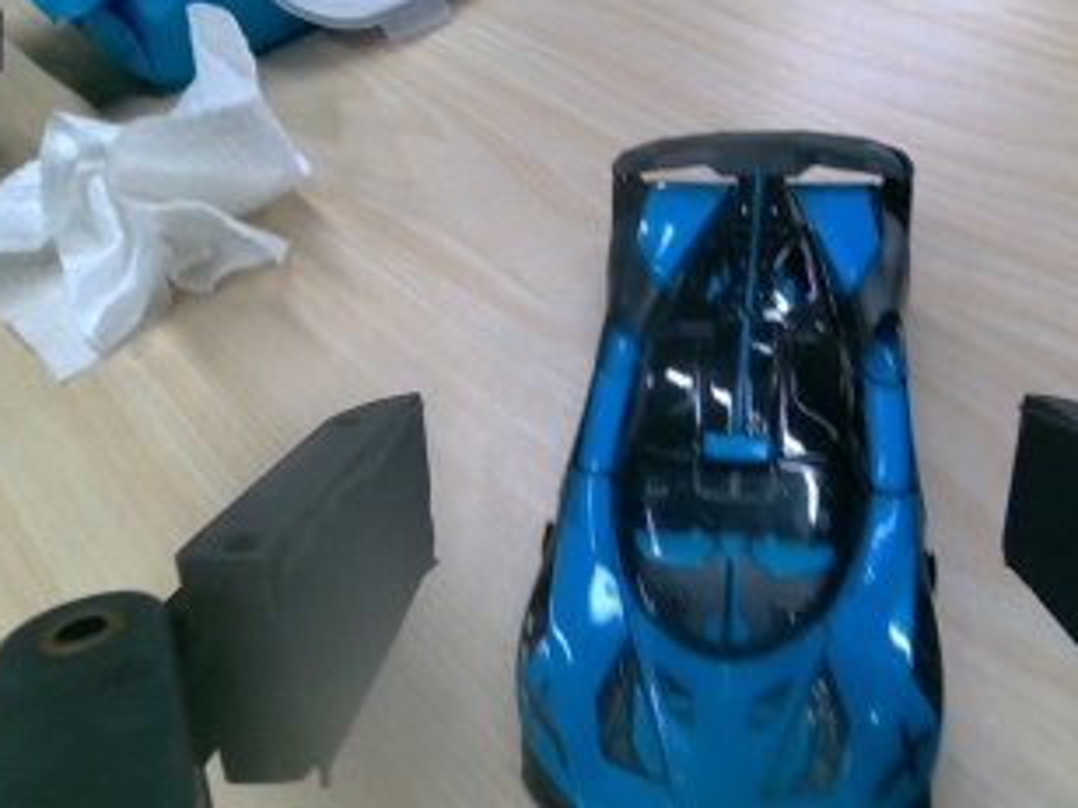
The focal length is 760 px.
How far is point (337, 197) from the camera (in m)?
0.233
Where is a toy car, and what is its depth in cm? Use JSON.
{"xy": [729, 669], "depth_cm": 11.0}
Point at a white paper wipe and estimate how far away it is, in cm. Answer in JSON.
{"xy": [106, 222], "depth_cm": 21.2}
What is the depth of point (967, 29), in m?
0.254
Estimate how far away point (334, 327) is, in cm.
20.1
